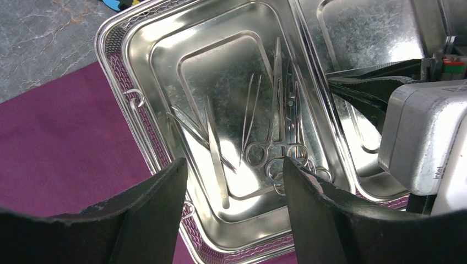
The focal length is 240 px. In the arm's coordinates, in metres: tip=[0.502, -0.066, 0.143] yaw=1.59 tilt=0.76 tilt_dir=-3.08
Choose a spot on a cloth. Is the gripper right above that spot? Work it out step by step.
Cloth: at (72, 161)
Where the gripper would land: (239, 136)
Error right in the image: about -0.200 m
Error up in the image: about -0.031 m
Image right, in the arm's axes = (cos(yaw), sin(yaw)) = (cos(1.59), sin(1.59)) = (-0.019, 1.000)
Image up, in the arm's axes = (-sin(yaw), cos(yaw)) = (-1.000, -0.019)
Move = error right * image right + error up * image up = -0.200 * (-0.019, 1.000) + (-0.031) * (-1.000, -0.019) = (0.035, -0.199) m
Goal = tip + move = (0.502, -0.066) + (0.035, -0.199) = (0.537, -0.265) m
Distance to move = sqrt(0.035^2 + (-0.199)^2) = 0.202 m
Lined up (within 0.02 m)? 0.202 >= 0.02, so no
